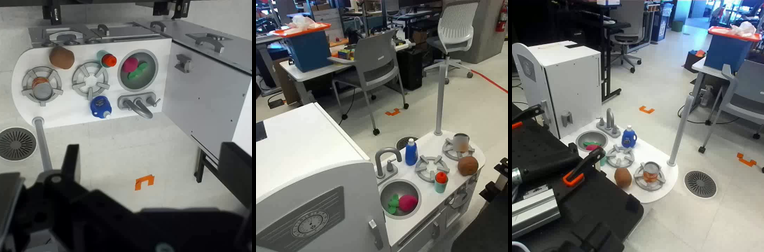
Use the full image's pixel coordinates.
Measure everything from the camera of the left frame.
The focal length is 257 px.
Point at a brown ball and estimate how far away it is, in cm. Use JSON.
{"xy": [62, 58], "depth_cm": 78.3}
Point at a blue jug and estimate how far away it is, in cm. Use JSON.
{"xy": [100, 106], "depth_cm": 95.9}
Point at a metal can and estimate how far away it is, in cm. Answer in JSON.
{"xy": [42, 90], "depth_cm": 82.6}
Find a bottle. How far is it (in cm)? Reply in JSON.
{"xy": [110, 61], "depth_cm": 87.1}
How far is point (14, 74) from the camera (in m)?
0.831
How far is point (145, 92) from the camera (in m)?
1.026
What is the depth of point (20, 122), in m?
1.419
